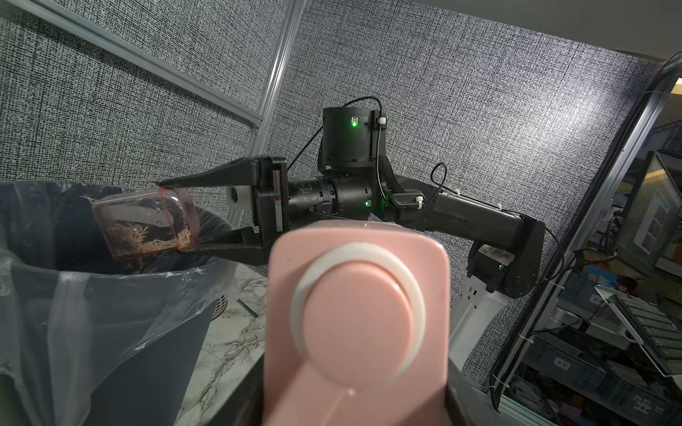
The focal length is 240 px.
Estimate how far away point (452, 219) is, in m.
0.33
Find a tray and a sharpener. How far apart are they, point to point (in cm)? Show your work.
Tray: pixel (144, 224), depth ~ 18.9 cm
Sharpener: pixel (357, 313), depth ~ 6.2 cm
Difference across the image ~ 16.6 cm
Depth difference = 18.9 - 6.2 = 12.7 cm
Distance = sqrt(difference across the image**2 + depth difference**2) = sqrt(16.6**2 + 12.7**2) = 20.9 cm
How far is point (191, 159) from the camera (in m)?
0.67
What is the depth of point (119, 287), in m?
0.19
